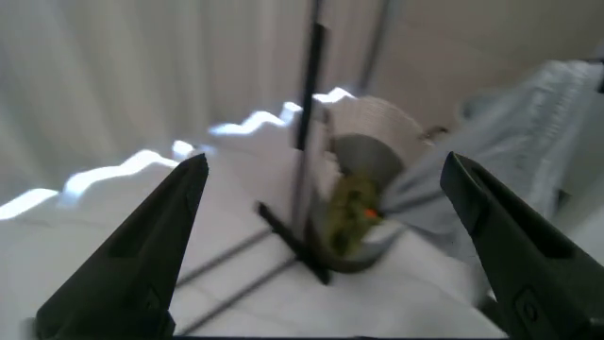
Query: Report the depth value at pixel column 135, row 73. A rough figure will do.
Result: 106 cm
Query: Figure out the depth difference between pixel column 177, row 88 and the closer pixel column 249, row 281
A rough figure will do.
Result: 22 cm
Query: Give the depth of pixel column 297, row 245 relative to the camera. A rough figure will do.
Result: 105 cm
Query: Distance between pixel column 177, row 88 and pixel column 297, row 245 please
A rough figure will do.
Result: 75 cm
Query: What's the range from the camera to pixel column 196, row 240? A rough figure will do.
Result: 106 cm
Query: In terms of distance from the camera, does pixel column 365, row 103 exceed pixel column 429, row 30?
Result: No
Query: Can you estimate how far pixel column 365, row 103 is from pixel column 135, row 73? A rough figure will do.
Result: 80 cm
